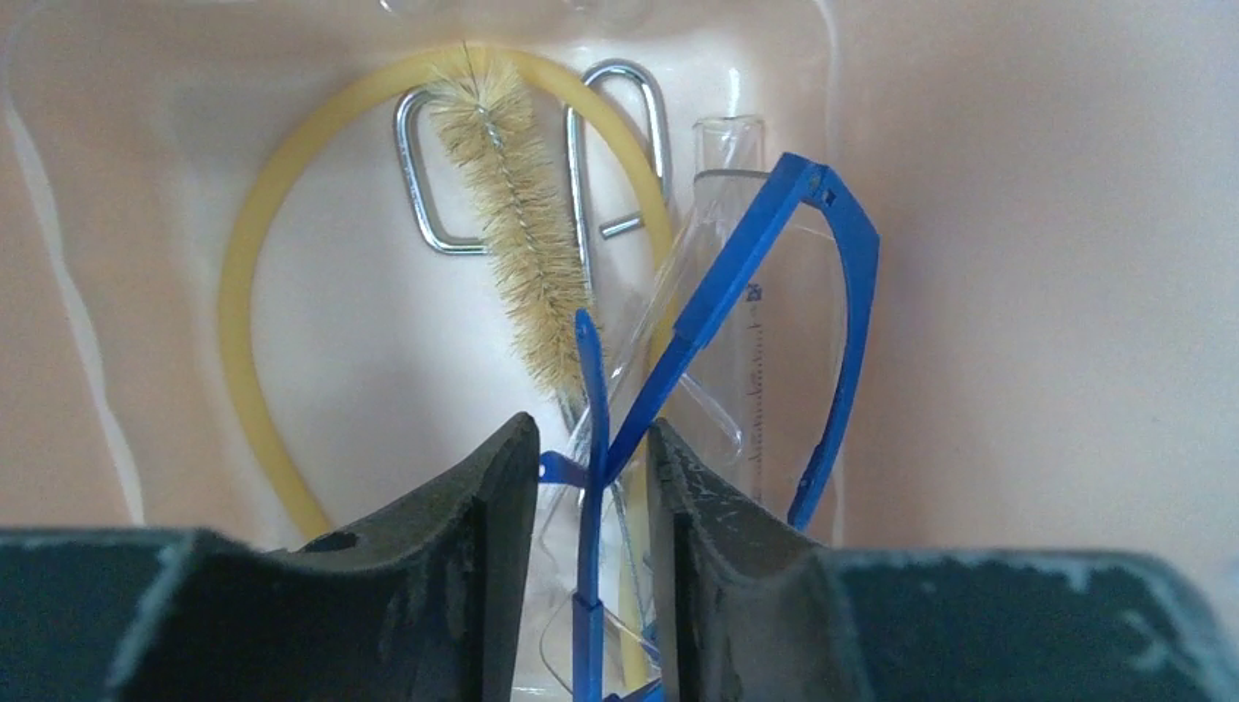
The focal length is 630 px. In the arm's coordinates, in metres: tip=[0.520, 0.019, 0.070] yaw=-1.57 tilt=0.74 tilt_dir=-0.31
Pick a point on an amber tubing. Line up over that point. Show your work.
Amber tubing: pixel (249, 293)
Where the gripper would land: (553, 378)
Offset right in the image: about -0.085 m
Offset up in the image: about 0.028 m
Image right, in the arm's axes = (cos(yaw), sin(yaw)) = (cos(-1.57), sin(-1.57)) = (0.001, -1.000)
Image up, in the arm's axes = (-sin(yaw), cos(yaw)) = (1.000, 0.001)
Move = offset right * image right + offset up * image up = -0.085 * (0.001, -1.000) + 0.028 * (1.000, 0.001) = (0.028, 0.085) m
Goal = tip + move = (0.520, 0.019) + (0.028, 0.085) = (0.548, 0.104) m
Distance to move = sqrt(0.028^2 + 0.085^2) = 0.089 m
Lined up already (within 0.02 m)? 0.089 >= 0.02, so no
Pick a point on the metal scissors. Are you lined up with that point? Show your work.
Metal scissors: pixel (417, 176)
Where the gripper would land: (553, 378)
Offset right in the image: about -0.038 m
Offset up in the image: about 0.061 m
Image right, in the arm's axes = (cos(yaw), sin(yaw)) = (cos(-1.57), sin(-1.57)) = (0.001, -1.000)
Image up, in the arm's axes = (-sin(yaw), cos(yaw)) = (1.000, 0.001)
Move = offset right * image right + offset up * image up = -0.038 * (0.001, -1.000) + 0.061 * (1.000, 0.001) = (0.061, 0.038) m
Goal = tip + move = (0.520, 0.019) + (0.061, 0.038) = (0.581, 0.057) m
Distance to move = sqrt(0.061^2 + 0.038^2) = 0.072 m
Lined up (within 0.02 m)? 0.072 >= 0.02, so no
